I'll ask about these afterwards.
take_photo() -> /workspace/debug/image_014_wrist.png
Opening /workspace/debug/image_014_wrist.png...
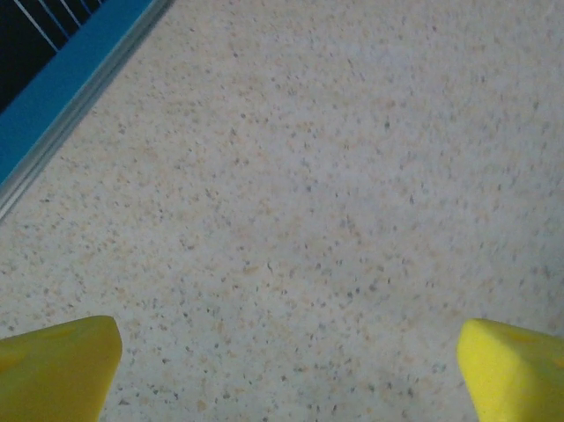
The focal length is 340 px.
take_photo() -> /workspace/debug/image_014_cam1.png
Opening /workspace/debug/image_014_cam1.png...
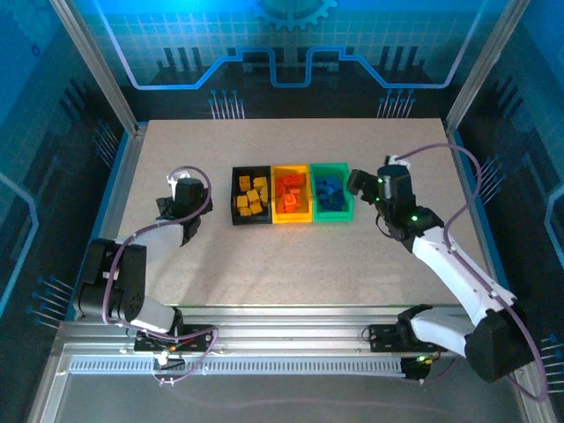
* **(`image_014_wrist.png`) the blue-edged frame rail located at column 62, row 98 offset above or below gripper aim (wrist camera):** up: 2.7cm
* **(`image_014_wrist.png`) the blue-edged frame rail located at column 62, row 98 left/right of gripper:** left
